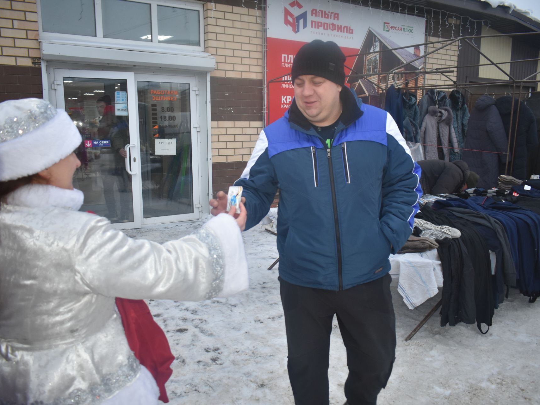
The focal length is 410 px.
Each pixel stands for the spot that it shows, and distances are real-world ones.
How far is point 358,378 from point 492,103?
18.4 ft

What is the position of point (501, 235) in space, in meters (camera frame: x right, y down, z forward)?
(1.95, 0.28, 3.47)

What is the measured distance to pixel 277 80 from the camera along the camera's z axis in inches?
274

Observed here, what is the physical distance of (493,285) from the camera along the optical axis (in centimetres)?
347

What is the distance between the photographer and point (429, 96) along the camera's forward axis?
7.26 m

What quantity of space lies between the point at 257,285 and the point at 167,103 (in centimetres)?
352

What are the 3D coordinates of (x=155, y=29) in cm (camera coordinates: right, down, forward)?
(-171, -260, 622)

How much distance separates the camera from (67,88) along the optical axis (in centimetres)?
567

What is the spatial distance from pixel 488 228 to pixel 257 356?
220cm

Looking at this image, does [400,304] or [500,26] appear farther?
[500,26]

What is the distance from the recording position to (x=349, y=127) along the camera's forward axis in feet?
6.71

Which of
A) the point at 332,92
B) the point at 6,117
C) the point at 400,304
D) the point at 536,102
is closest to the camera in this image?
the point at 6,117

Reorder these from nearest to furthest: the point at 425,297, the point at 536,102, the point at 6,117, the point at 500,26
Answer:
the point at 6,117, the point at 425,297, the point at 536,102, the point at 500,26

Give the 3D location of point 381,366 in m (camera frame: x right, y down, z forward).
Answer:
(0.53, 0.78, 1.98)

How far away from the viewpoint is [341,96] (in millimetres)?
2121

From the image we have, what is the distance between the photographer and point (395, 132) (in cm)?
211

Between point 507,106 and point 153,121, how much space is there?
5381 mm

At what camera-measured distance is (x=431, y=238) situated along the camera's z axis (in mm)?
3335

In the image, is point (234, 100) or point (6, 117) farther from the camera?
point (234, 100)

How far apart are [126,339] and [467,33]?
10183 millimetres

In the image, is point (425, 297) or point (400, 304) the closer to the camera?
point (425, 297)

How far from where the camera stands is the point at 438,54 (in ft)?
29.1

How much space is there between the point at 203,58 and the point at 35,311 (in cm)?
572
